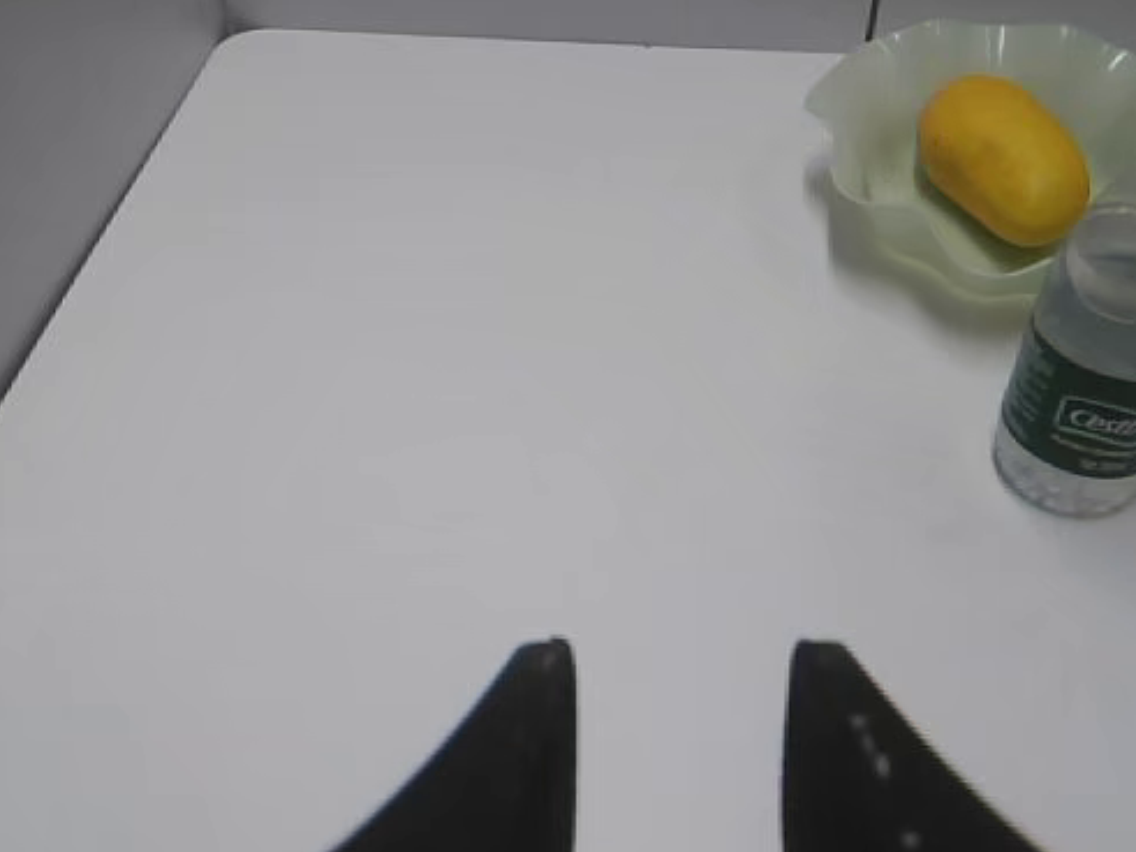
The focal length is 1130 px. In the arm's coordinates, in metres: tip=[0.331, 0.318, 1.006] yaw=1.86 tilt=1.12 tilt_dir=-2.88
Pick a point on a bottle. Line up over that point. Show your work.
Bottle: at (1116, 334)
Going straight down, the gripper lands: below the picture
Gap right in the picture ≈ 0.161 m
Gap up in the picture ≈ 0.231 m
Picture right, in the arm's axes = (cos(yaw), sin(yaw)) = (cos(1.86), sin(1.86)) = (-0.285, 0.958)
Picture up, in the arm's axes = (-sin(yaw), cos(yaw)) = (-0.958, -0.285)
Move = gap right × picture right + gap up × picture up = 0.161 × (-0.285, 0.958) + 0.231 × (-0.958, -0.285) = (-0.267, 0.088) m
Goal = tip + move = (0.331, 0.318) + (-0.267, 0.088) = (0.064, 0.406) m
Length of the move = √((-0.267)² + 0.088²) = 0.281 m
Lined up before the move (within 0.02 m)? 0.281 ≥ 0.02, so no
